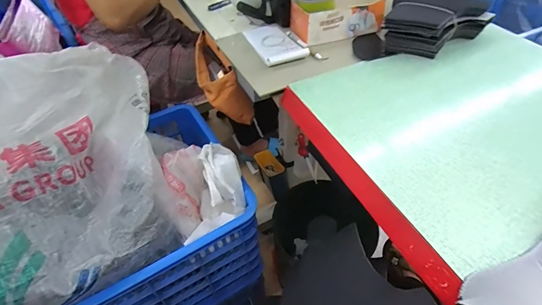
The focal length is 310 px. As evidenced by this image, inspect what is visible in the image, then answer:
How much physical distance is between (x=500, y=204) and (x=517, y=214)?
19 mm

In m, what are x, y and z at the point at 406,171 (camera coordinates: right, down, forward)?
(0.188, 0.027, 0.433)

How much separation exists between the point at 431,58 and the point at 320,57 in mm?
214

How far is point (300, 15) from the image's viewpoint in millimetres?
648

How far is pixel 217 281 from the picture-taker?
2.355ft

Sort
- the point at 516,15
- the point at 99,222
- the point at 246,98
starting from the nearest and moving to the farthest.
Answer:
the point at 99,222
the point at 246,98
the point at 516,15

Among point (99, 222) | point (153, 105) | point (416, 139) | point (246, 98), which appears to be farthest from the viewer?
point (153, 105)

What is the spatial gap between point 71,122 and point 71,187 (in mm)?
132

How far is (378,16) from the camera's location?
2.205 ft

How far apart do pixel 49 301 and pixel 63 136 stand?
0.277m

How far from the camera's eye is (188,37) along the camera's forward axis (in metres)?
1.137

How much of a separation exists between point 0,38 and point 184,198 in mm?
719

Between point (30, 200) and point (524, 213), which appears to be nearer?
point (524, 213)

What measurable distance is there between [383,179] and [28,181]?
545 millimetres

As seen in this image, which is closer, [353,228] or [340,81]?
[353,228]

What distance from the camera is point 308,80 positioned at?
0.582 metres

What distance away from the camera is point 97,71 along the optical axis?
654 millimetres

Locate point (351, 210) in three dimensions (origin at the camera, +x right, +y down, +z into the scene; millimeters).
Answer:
(195, 141, 763)

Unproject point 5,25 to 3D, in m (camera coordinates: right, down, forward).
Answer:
(-0.732, -0.351, 0.833)

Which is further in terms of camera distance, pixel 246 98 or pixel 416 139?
pixel 246 98

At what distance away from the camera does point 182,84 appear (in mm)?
1013

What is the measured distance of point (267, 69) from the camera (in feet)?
2.020

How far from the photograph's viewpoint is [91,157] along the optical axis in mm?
598
